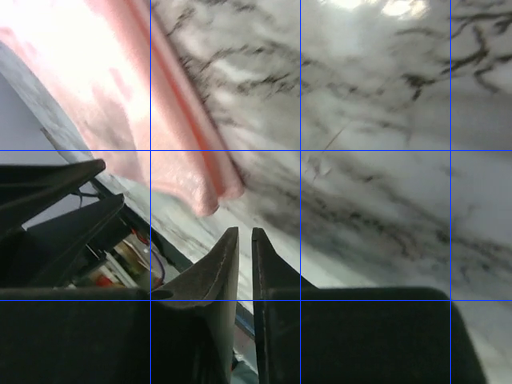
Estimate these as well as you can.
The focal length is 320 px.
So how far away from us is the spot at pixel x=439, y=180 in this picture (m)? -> 0.072 m.
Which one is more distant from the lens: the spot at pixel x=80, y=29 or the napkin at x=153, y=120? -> The spot at pixel x=80, y=29.
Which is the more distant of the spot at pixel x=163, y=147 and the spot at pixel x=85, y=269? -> The spot at pixel x=85, y=269.
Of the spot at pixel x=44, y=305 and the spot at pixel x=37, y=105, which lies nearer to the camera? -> The spot at pixel x=44, y=305.
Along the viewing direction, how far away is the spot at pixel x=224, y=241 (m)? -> 0.131 m.
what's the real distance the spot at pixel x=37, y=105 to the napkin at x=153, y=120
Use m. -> 0.431 m.
